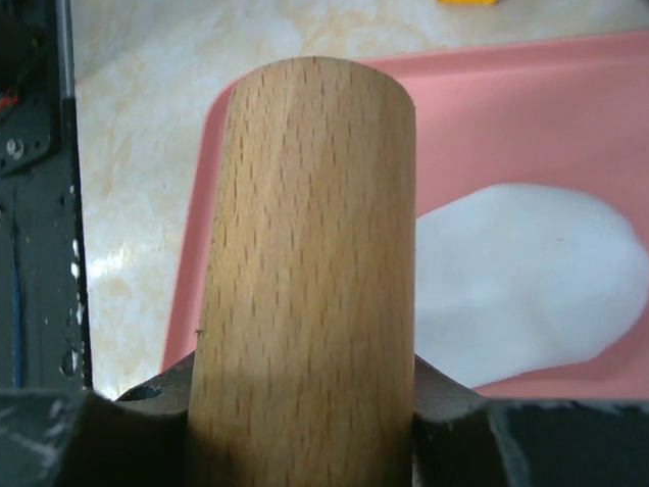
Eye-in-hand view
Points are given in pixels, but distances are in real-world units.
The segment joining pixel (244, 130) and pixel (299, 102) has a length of 10 millimeters.
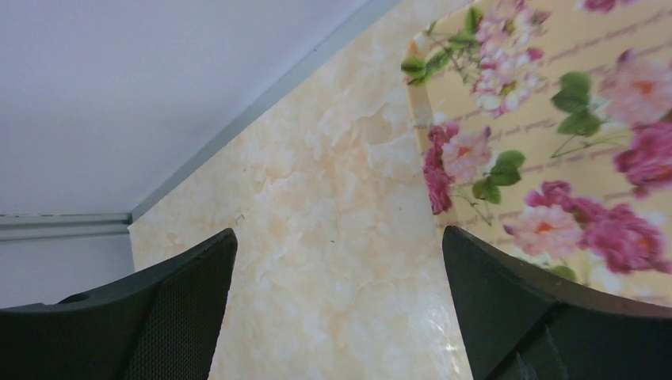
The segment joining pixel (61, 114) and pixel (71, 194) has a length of 194 millimeters.
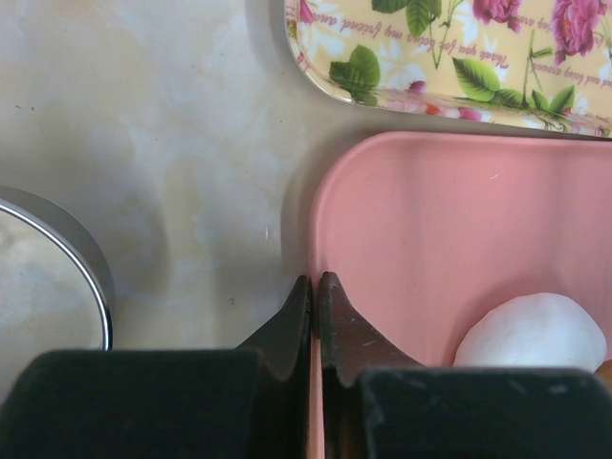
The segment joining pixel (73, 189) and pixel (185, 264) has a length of 40 millimeters.
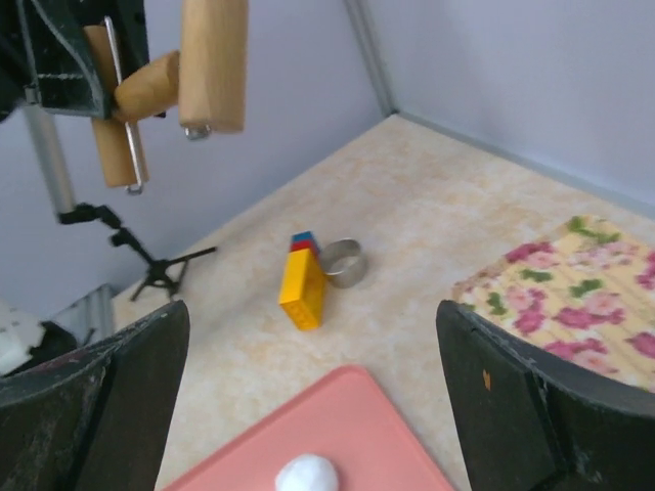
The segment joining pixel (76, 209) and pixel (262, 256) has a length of 299 millimeters.
